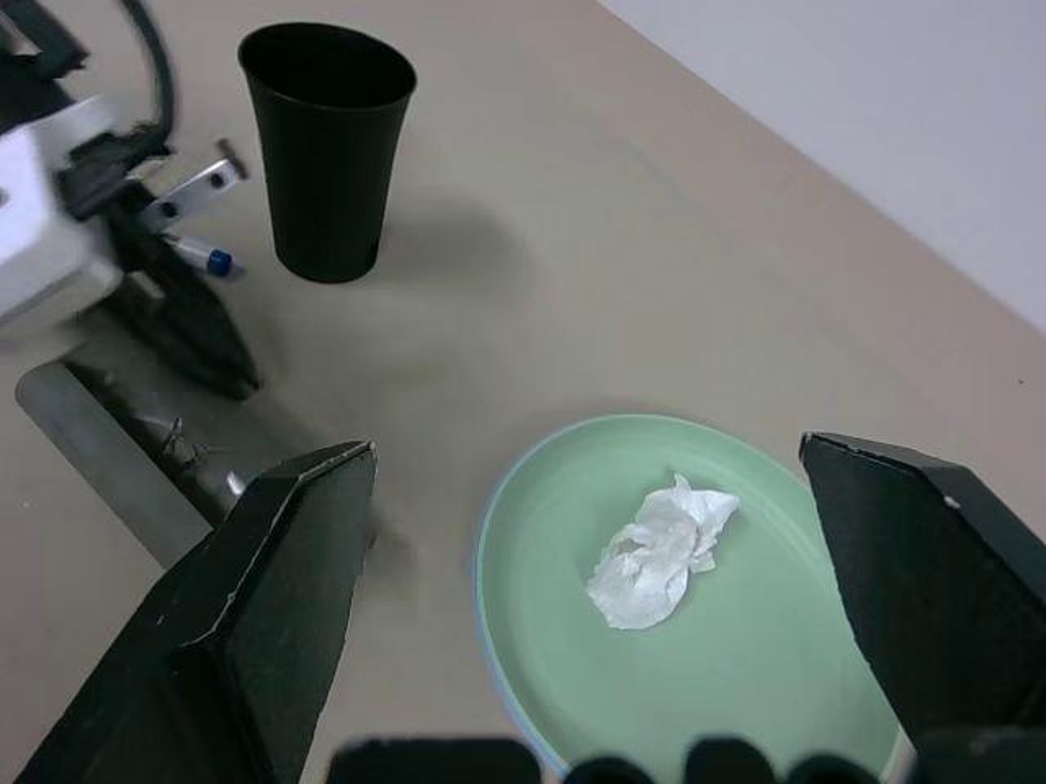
### To grasp the crumpled tissue at column 662, row 552, what opening width is needed?
(a) 1 cm
(b) 2 cm
(c) 3 cm
(d) 7 cm
c

### How far is the crumpled tissue at column 662, row 552 from me, looking through this camera?
(a) 18 cm
(b) 46 cm
(c) 29 cm
c

